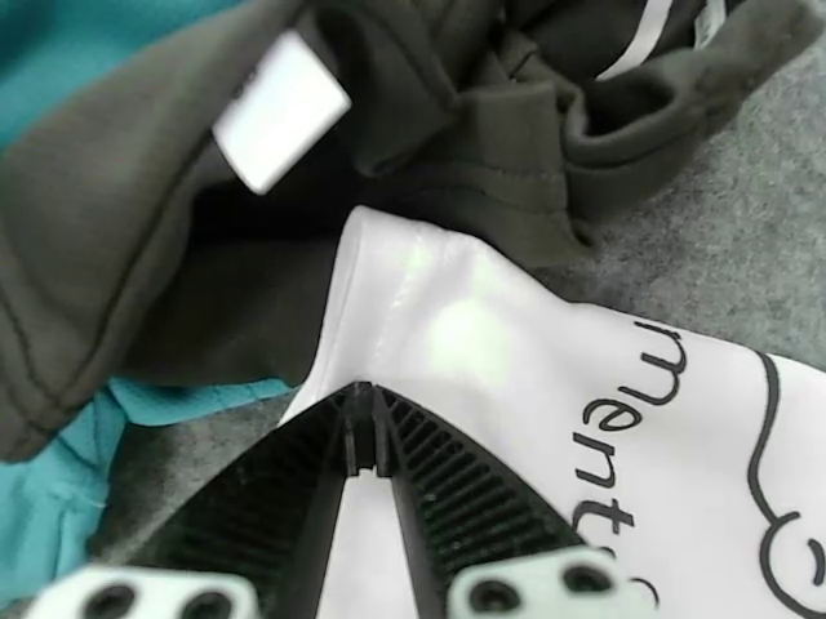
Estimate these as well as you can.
- Can you estimate how wide the white label near x=278, y=110 actually is? No need to be exact.
- 0.01 meters.
- Report the point-to-point distance between the dark shirt near x=129, y=194 and the white label near x=278, y=110.
(A) 0.04 meters (B) 0.07 meters (C) 0.02 meters (D) 0.12 meters
- C
